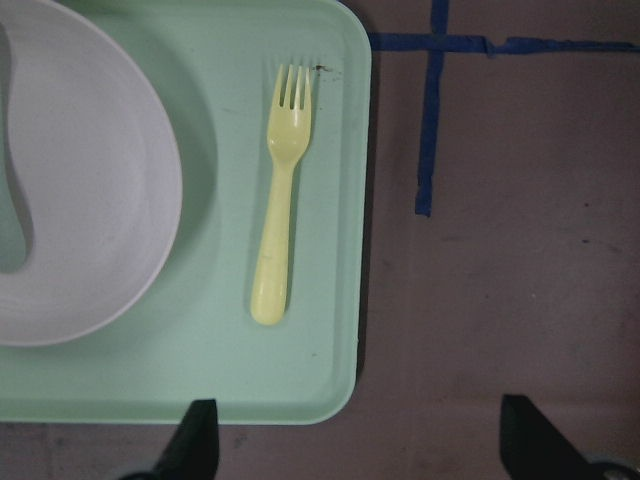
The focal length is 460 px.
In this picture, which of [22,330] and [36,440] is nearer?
[22,330]

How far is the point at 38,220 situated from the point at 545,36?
0.327m

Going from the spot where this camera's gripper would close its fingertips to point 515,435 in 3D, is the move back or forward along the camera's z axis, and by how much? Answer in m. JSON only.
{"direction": "back", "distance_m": 0.027}

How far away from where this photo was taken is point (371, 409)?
32.1cm

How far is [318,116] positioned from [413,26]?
7.6 cm

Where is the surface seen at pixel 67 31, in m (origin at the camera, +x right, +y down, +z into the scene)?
(-0.140, -0.116, 0.255)

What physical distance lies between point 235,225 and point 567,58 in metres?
0.226

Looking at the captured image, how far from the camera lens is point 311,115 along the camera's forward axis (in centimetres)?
28.1

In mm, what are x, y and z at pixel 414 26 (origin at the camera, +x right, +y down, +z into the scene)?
(55, -127, 273)

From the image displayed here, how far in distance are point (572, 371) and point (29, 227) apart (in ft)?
1.212

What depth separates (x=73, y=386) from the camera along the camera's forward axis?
0.309 metres

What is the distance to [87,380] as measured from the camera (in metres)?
0.309

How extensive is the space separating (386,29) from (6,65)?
22.2 cm

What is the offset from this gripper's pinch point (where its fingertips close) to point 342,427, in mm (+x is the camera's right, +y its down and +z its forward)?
(3, 72, 163)

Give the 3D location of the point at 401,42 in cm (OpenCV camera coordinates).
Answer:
(4.8, -11.8, 27.5)

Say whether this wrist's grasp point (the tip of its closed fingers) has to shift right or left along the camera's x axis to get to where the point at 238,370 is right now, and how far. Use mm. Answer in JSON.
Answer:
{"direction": "left", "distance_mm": 68}

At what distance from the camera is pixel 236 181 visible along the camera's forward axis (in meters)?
0.288

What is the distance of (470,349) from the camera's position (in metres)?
0.314

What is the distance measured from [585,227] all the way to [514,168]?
0.204 ft

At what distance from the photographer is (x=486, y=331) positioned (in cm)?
31.2

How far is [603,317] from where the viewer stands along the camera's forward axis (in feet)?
1.026

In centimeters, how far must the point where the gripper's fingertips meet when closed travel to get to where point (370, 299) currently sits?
14.7

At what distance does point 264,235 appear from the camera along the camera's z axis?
11.39 inches

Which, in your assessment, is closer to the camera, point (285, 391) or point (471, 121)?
point (471, 121)

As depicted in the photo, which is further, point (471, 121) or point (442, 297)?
point (442, 297)
